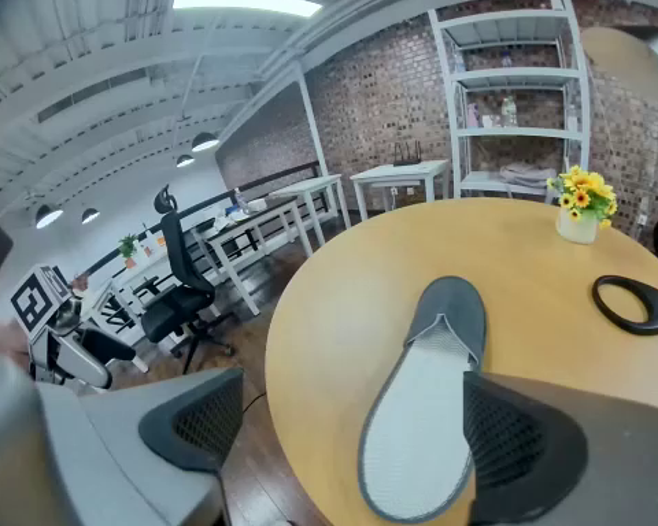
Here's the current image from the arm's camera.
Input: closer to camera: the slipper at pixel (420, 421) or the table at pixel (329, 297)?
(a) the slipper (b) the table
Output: a
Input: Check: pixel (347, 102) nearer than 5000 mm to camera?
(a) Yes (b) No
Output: a
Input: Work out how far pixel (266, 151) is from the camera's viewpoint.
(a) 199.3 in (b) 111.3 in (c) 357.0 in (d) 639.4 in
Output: a
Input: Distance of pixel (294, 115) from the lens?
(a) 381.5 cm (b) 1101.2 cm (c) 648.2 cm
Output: a
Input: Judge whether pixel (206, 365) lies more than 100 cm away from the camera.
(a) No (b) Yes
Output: b
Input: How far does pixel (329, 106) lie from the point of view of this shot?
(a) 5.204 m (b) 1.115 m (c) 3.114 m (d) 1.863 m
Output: c
